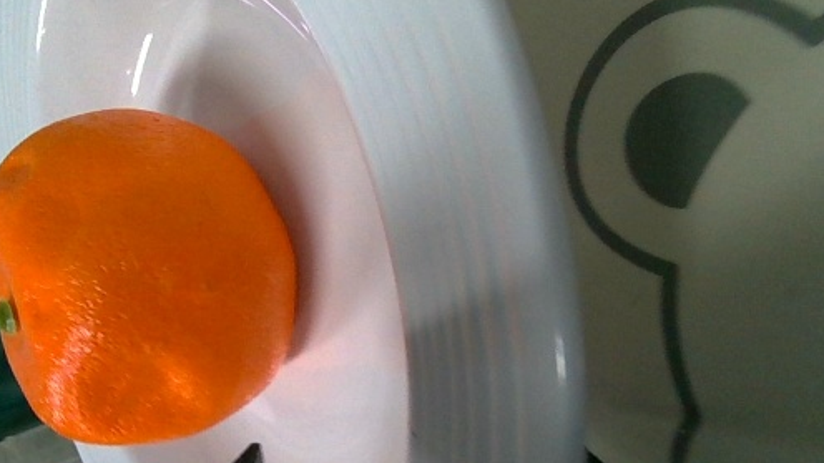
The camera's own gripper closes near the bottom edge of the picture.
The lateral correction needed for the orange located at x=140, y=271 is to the left.
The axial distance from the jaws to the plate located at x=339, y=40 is 1.6 cm.
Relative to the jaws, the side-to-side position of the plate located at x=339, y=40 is 0.9 cm to the left.
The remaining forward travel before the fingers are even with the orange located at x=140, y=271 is 3.2 cm.
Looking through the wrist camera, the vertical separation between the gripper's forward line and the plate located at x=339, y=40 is 5.8 cm up.
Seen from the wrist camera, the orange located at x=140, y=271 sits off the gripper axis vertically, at 1.6 cm up.
